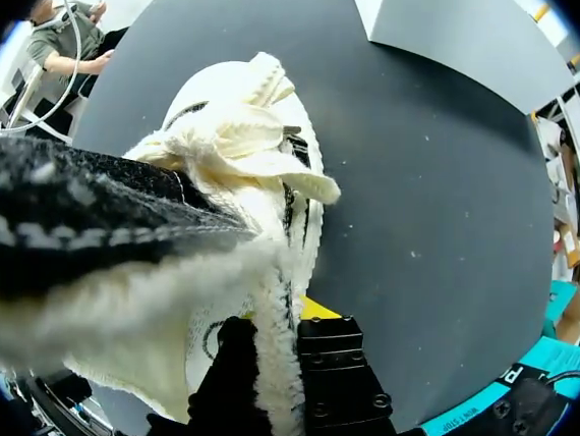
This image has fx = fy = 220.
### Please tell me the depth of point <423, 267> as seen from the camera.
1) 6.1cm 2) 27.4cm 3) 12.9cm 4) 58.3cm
3

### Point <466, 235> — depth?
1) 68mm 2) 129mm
2

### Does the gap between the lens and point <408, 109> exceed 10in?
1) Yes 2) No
2

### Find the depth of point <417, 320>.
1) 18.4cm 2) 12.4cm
2

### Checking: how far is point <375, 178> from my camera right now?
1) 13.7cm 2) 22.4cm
1

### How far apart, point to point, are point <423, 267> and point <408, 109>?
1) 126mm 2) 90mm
1

